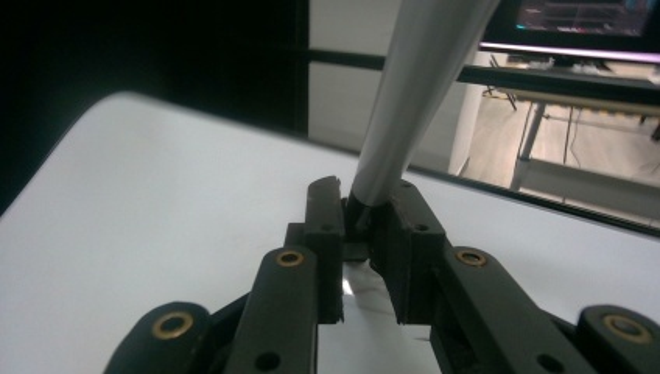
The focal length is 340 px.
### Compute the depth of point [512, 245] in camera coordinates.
10.8 centimetres

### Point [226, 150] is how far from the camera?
16.6 centimetres

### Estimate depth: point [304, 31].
139.4 centimetres

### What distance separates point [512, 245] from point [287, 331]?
8.7 centimetres

